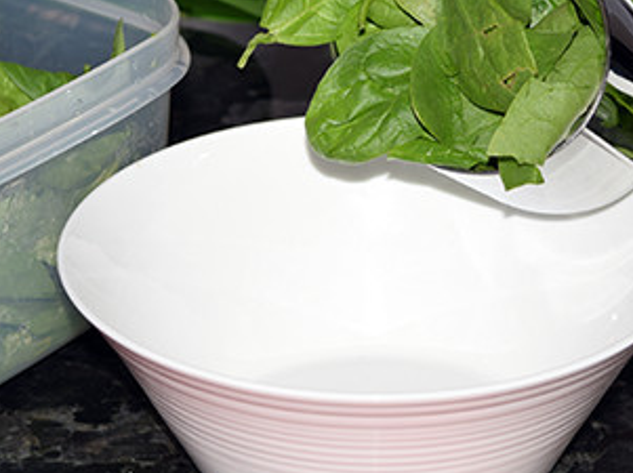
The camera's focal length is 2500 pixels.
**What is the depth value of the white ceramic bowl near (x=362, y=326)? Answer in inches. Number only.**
29.5

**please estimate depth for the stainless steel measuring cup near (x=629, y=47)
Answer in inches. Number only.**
26.2

